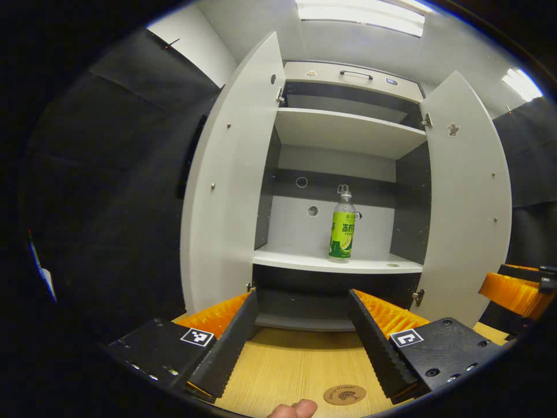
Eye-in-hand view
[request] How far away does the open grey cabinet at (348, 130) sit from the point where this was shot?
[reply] 49.7 cm
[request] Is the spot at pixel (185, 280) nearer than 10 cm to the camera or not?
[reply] no
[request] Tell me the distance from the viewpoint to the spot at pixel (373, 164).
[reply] 64.1 cm
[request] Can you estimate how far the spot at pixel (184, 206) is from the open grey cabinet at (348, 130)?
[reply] 52.1 cm
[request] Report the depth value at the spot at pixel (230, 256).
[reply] 26.8 cm
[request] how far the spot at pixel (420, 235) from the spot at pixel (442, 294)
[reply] 21.9 cm
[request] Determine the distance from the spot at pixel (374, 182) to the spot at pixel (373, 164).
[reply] 8.3 cm
